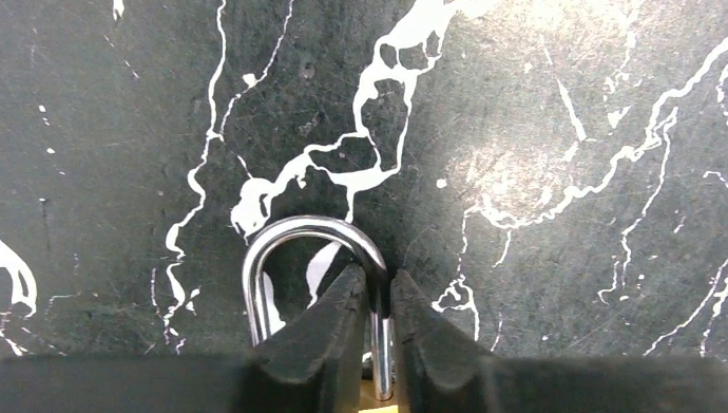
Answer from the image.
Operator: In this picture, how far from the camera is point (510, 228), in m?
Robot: It's roughly 0.140 m from the lens.
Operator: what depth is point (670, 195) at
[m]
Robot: I'd say 0.133 m.
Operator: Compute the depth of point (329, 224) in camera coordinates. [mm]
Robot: I'd say 142 mm.
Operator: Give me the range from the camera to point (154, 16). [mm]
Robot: That's 122 mm.
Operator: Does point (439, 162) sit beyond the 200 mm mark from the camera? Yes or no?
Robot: no
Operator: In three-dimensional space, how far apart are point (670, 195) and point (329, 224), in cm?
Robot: approx 10.4 cm
